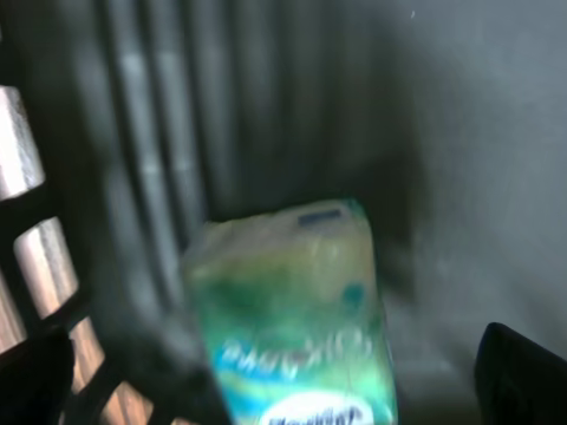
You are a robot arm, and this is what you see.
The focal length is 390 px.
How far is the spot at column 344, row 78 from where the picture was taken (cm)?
12 centimeters

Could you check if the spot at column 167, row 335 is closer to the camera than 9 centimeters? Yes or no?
no

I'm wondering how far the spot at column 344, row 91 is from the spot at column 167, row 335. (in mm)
134 millimeters

